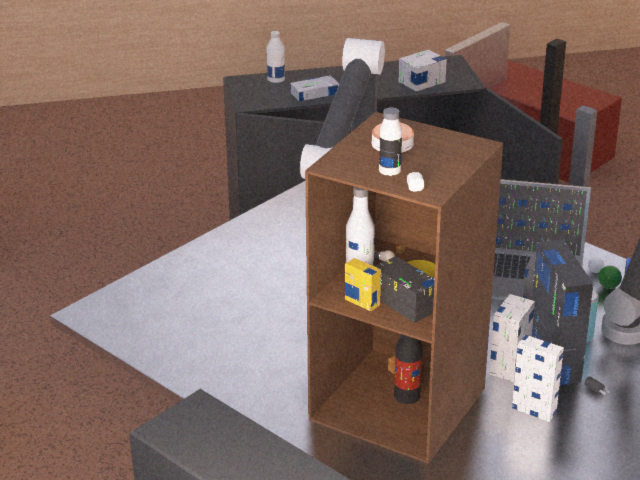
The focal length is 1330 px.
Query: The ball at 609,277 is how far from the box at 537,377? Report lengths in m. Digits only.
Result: 0.56
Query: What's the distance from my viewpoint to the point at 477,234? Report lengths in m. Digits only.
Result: 2.73
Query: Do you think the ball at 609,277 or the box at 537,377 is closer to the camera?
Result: box
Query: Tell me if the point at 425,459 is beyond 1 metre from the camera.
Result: yes
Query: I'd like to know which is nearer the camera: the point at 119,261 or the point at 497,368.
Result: point at 497,368
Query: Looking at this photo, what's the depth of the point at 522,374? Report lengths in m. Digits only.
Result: 2.94
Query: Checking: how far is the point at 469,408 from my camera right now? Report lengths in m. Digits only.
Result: 2.99
